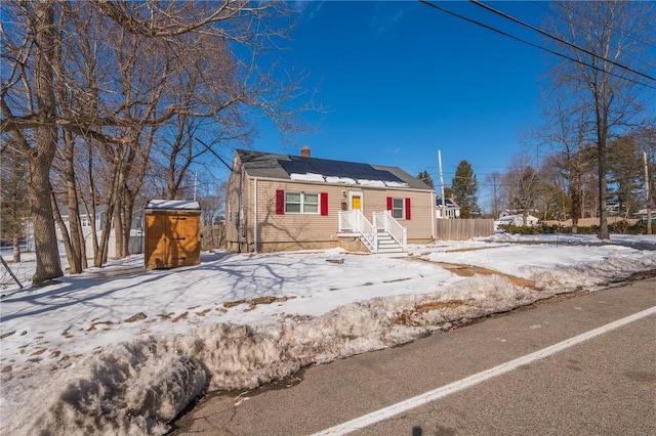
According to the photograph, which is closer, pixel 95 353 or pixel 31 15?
pixel 95 353

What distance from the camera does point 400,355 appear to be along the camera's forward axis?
376cm

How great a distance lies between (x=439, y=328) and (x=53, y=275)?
342 inches

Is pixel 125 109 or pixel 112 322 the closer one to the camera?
pixel 112 322

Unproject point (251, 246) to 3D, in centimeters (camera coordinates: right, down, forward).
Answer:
(-339, 125, 1521)

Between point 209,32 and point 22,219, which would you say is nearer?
point 209,32

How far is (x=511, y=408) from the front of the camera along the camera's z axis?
8.45 ft

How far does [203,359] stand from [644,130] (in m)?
23.6

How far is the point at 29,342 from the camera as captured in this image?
13.6 ft

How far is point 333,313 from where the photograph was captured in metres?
4.70

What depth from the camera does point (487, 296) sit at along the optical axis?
5992 mm

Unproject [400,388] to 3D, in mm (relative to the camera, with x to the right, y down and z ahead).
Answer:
(633, 1495, 3002)

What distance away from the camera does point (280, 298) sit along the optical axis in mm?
6074

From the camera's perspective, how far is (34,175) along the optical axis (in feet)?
25.8

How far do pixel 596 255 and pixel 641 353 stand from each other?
9134 mm

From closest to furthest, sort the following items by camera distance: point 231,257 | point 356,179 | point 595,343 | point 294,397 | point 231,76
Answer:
point 294,397 → point 595,343 → point 231,76 → point 231,257 → point 356,179

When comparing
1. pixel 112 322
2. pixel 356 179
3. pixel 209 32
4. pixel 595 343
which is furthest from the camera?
pixel 356 179

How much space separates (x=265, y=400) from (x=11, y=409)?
1.93m

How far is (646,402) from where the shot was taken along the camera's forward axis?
2562 mm

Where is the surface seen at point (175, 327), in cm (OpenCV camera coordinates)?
(-204, 146, 459)

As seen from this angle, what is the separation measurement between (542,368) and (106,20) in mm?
10913

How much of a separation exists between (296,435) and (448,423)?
3.53ft

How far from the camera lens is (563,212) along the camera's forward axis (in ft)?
157
